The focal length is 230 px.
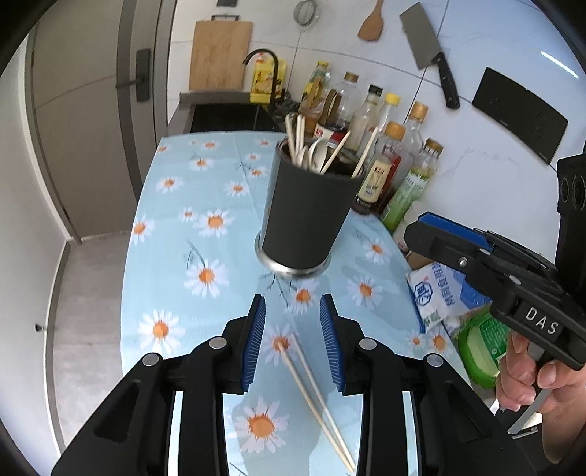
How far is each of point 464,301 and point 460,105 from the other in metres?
0.34

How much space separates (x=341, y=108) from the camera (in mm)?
489

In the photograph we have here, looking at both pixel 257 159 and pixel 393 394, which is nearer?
pixel 393 394

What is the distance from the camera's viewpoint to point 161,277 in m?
0.27

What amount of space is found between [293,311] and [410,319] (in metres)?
0.19

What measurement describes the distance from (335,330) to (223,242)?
28.1 cm

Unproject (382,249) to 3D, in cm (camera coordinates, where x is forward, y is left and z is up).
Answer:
(40.1, -16.5, -0.9)

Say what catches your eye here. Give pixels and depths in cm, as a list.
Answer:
- black utensil cup [308, 216]: 24.7 cm
- black tap [275, 77]: 77.3 cm
- daisy tablecloth [176, 220]: 34.5 cm

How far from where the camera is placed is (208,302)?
269 millimetres

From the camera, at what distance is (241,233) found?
14.08 inches

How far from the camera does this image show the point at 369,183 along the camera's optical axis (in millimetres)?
407

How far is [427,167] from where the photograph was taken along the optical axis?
13.30 inches

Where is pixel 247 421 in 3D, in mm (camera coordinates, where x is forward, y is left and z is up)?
(183, 50, -188)

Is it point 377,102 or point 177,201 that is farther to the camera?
point 377,102

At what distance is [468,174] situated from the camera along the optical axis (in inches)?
11.72

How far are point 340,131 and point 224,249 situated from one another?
41.3cm

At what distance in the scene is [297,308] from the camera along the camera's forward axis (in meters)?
0.29

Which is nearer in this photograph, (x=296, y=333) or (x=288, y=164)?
(x=288, y=164)
